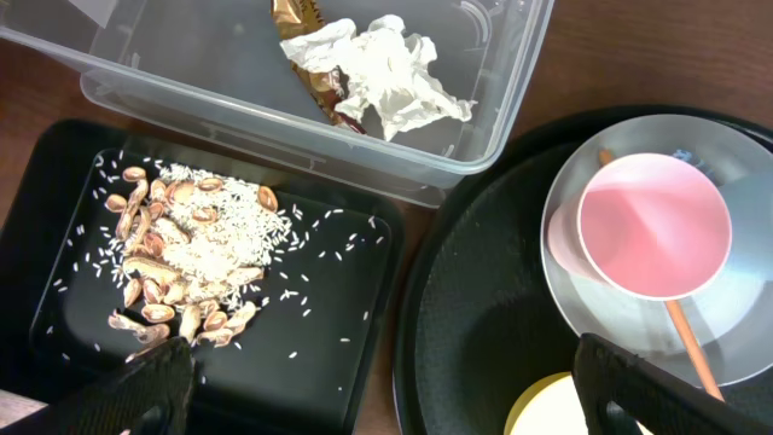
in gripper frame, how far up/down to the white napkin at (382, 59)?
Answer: Up: 5.2 cm
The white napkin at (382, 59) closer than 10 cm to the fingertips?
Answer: No
